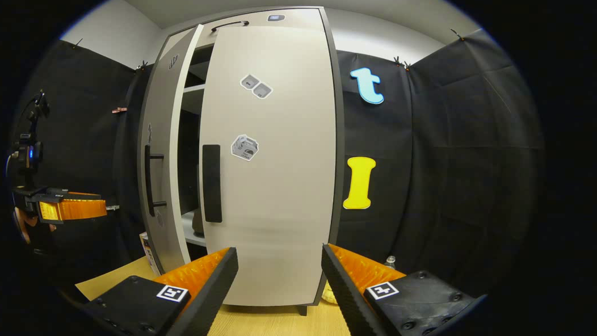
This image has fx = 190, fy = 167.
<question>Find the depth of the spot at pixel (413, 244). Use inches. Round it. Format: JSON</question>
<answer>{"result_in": 35}</answer>
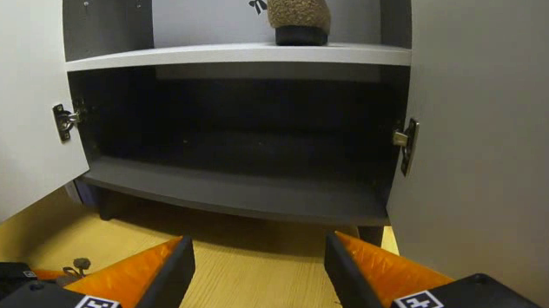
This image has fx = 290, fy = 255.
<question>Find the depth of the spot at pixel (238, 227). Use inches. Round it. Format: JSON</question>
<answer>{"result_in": 19}</answer>
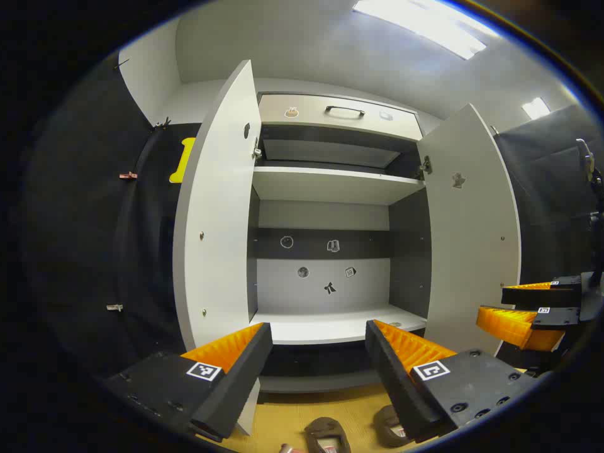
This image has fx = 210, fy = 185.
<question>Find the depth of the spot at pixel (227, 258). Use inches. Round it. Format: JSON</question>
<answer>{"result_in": 12}</answer>
